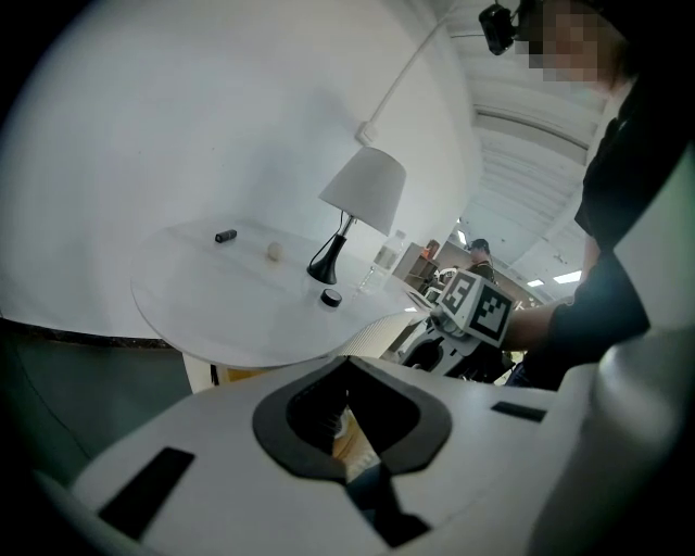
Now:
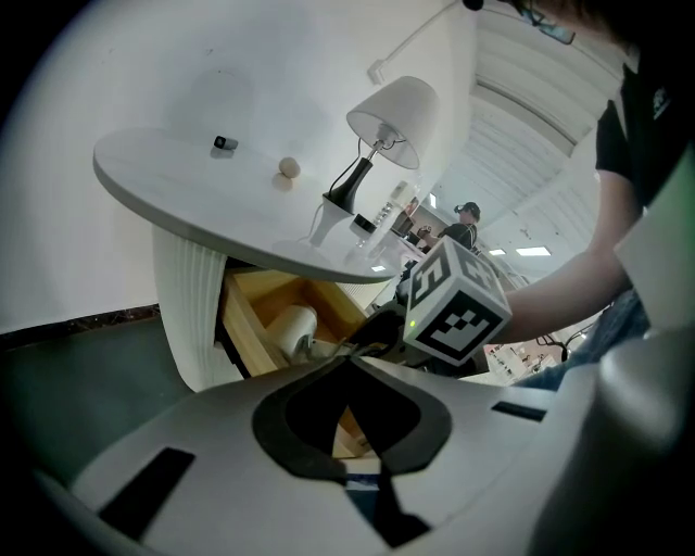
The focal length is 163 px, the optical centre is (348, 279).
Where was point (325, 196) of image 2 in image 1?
[307, 269]
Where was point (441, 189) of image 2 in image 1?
[468, 225]
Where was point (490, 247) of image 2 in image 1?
[527, 278]
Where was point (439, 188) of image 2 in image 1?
[466, 224]
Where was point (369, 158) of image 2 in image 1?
[343, 233]
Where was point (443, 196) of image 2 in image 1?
[471, 231]
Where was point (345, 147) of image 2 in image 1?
hidden
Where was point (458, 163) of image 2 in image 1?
[479, 196]
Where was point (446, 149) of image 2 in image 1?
[460, 187]
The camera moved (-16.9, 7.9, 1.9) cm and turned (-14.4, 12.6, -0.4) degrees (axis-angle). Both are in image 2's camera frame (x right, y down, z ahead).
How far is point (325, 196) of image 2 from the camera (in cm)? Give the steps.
In image 1: (307, 269)
Lens distortion: small
Corrected for the turn = (307, 269) rotated by (14.4, -12.6, 0.4) degrees = (263, 223)
Shift in x = 263 - 325 = -62 px
Pixels from centre = 263 - 348 = -85 px
Depth = (focal length · move right - pixels from centre · move ahead) / shift = (163 · (-16.9) - (-85) · 1.9) / (-62) = (-2754.7 - (-161.5)) / (-62) = -2593.2 / (-62) = 41.8 cm
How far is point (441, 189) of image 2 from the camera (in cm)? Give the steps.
In image 1: (468, 225)
Lens distortion: too large to triangulate
Depth ≈ 351.0 cm
